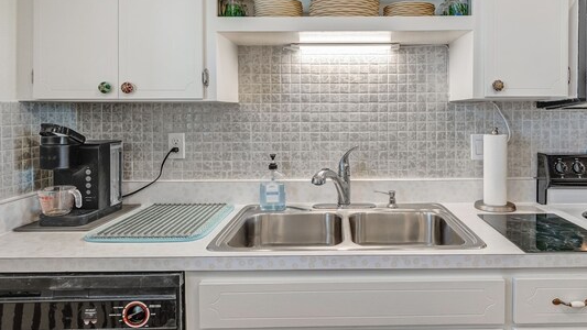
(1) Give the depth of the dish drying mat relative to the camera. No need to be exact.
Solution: 1.5 m
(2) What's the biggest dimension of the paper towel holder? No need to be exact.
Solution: 0.4 m
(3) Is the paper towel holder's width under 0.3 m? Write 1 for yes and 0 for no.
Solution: 1
